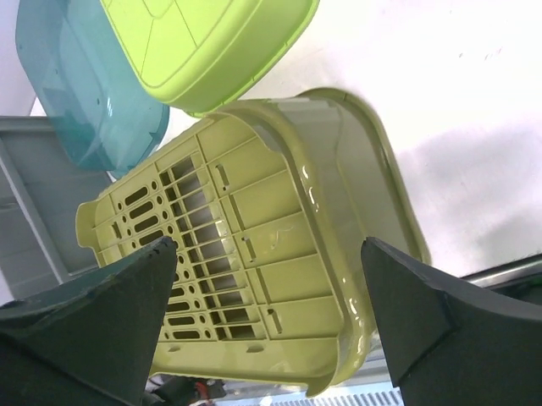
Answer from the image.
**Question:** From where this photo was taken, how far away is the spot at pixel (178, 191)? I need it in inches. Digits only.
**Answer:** 12.2

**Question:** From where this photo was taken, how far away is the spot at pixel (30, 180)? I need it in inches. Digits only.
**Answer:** 21.3

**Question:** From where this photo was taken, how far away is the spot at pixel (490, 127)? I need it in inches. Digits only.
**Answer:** 11.1

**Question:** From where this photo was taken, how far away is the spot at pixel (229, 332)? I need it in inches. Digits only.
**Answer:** 12.1

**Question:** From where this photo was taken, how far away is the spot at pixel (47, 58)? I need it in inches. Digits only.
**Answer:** 21.6

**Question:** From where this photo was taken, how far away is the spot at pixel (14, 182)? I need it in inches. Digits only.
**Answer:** 20.7

